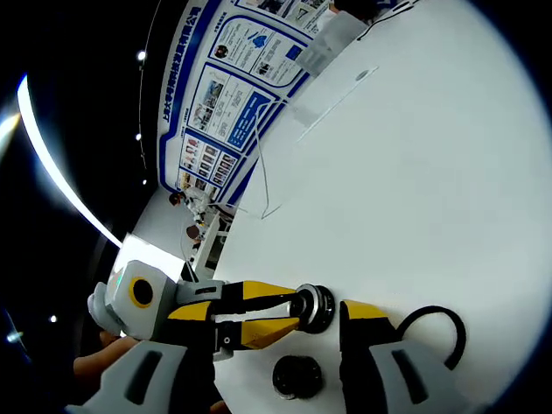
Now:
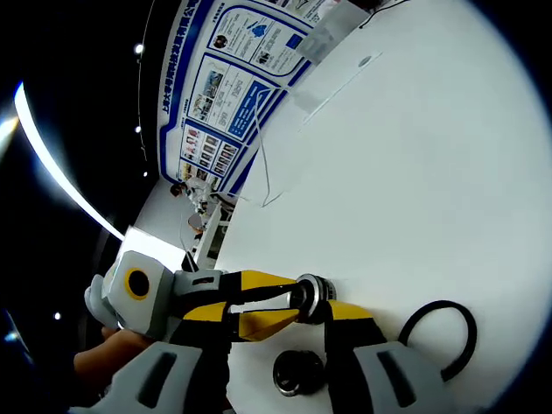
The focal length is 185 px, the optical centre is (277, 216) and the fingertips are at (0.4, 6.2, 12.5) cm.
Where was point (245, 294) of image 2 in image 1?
[246, 303]
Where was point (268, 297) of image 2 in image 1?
[269, 306]
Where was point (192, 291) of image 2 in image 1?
[195, 300]
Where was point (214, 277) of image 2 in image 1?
[217, 286]
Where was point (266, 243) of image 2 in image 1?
[265, 254]
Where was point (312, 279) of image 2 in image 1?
[311, 289]
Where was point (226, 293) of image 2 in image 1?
[227, 302]
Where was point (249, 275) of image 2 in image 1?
[251, 285]
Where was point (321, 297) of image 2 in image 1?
[320, 306]
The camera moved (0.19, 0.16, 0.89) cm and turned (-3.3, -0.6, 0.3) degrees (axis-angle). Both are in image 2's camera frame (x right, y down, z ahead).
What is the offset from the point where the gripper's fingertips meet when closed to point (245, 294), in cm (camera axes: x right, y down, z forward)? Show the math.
Same point in image 1: (246, 303)
Lens distortion: small
Corrected for the turn = (246, 303) rotated by (3.3, 0.6, -0.3) degrees = (249, 290)
Parallax in x = 249 - 245 = 4 px, too small to triangulate
Depth ~ 14.4 cm
Right of the camera ~ -2.7 cm
Down from the camera ~ 6.5 cm
Offset = (right, down, depth) - fingertips = (-2.7, 6.5, 14.4) - (0.4, 6.2, 12.5) = (-3.1, 0.3, 1.9) cm
Between the fingers? no
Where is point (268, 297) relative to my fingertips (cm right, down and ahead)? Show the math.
Same point in image 1: (269, 306)
Lens distortion: small
Corrected for the turn = (269, 306) rotated by (3.3, 0.6, -0.3) degrees = (272, 293)
Parallax in x = 272 - 268 = 4 px, too small to triangulate
Depth ~ 14.6 cm
Right of the camera ~ -0.8 cm
Down from the camera ~ 6.8 cm
Offset = (right, down, depth) - fingertips = (-0.8, 6.8, 14.6) - (0.4, 6.2, 12.5) = (-1.2, 0.6, 2.1) cm
Between the fingers? no
